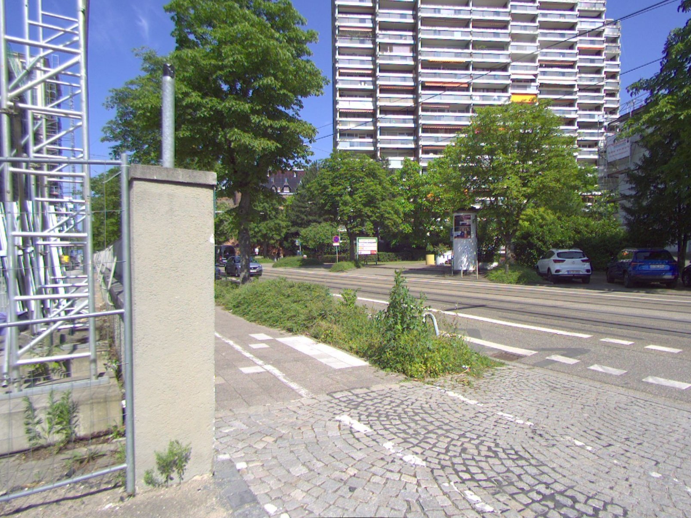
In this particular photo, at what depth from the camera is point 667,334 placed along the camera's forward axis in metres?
7.37

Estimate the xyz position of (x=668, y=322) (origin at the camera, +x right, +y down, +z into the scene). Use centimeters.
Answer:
(664, 126, 848)

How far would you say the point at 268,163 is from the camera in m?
14.1

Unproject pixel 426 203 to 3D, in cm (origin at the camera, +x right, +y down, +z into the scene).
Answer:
(901, -587, 4689)

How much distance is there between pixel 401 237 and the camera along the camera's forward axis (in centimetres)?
5123

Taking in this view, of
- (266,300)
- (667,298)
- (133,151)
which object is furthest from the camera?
(133,151)

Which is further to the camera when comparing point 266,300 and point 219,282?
point 219,282

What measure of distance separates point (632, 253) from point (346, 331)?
49.4 feet

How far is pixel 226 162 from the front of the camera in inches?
538

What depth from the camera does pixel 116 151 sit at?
2.63 m

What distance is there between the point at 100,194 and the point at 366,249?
3148 centimetres

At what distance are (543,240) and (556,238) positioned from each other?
1282 millimetres

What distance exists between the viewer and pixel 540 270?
21.6 metres

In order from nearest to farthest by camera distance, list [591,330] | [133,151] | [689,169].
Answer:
[591,330] → [689,169] → [133,151]

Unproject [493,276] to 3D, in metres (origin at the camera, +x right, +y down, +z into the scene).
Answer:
(7.81, 0.87, 22.07)

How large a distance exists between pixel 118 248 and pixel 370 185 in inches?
1398

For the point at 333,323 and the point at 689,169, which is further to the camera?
the point at 689,169

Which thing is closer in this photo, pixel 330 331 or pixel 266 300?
pixel 330 331

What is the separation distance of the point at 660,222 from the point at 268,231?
5014 cm

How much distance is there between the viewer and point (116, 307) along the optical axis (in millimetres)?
2592

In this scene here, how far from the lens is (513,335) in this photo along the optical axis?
7.97 m

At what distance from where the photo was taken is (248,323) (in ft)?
30.1

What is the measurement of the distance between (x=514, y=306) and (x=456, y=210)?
16653mm
